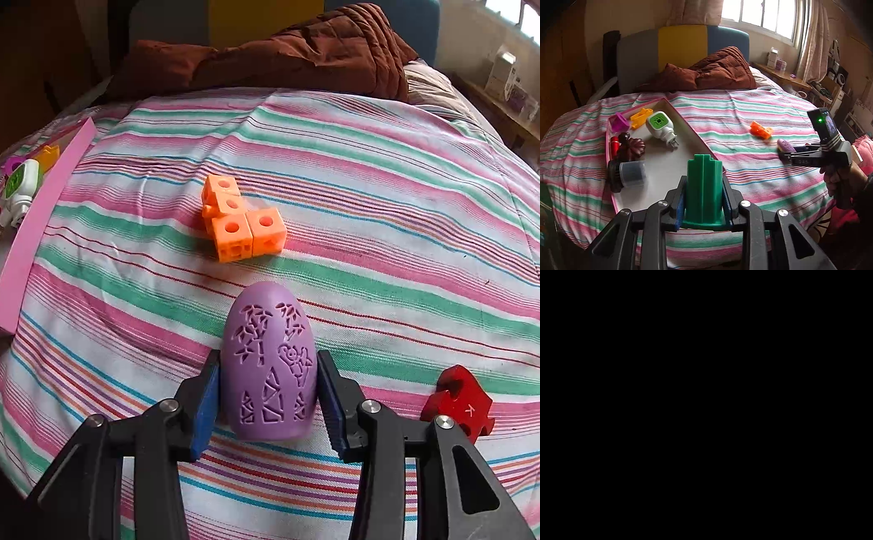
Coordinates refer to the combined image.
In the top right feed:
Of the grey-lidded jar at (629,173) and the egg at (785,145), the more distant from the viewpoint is the egg.
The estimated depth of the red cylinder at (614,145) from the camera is 230 mm.
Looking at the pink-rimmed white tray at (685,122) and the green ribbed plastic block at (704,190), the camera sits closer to the green ribbed plastic block.
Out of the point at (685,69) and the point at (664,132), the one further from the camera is the point at (685,69).
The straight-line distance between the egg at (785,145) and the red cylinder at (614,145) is 397 mm.
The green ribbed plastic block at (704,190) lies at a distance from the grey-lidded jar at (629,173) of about 144 mm.
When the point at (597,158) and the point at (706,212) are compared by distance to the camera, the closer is the point at (706,212).
